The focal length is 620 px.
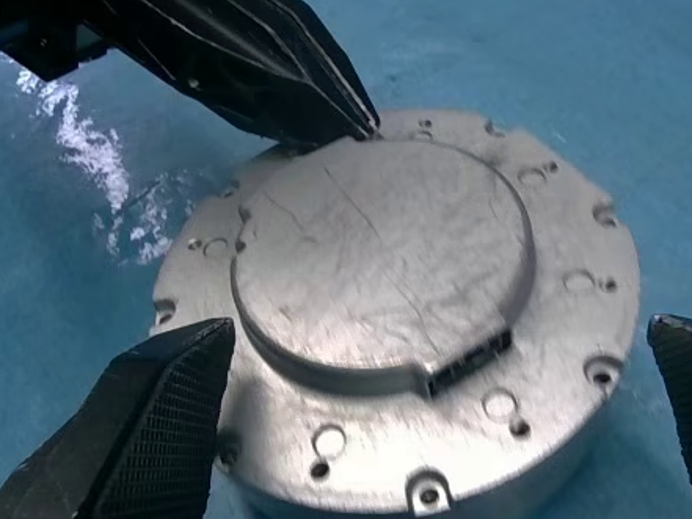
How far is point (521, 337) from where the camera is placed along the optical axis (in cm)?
10.8

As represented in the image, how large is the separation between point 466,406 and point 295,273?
0.126 feet

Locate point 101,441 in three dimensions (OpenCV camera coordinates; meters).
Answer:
(-0.026, 0.019, 0.066)

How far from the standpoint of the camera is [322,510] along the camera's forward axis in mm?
98

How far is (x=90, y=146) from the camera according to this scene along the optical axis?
240 mm

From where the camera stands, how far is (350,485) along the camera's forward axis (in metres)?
0.098

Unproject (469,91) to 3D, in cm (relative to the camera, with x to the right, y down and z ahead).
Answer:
(4.5, -6.1, 22.5)

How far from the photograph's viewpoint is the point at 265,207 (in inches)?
5.16

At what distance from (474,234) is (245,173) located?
0.061m

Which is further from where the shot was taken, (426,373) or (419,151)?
(419,151)

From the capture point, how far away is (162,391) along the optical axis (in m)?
0.075

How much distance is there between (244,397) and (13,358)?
103mm

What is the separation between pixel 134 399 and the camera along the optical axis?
72 millimetres

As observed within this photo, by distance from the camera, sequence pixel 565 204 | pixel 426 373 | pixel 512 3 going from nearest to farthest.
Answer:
pixel 426 373
pixel 565 204
pixel 512 3

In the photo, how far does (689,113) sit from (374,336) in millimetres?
156

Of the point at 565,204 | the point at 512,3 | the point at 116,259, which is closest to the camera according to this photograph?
the point at 565,204

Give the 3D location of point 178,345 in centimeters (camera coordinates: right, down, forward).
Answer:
(-2.3, 1.2, 8.6)

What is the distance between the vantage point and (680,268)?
0.540 ft

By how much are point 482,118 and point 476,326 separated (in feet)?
0.209

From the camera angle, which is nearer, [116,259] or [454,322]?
[454,322]

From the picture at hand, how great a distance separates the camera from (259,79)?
134 mm

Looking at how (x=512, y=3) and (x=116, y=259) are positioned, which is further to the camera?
(x=512, y=3)

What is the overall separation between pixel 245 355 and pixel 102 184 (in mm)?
135
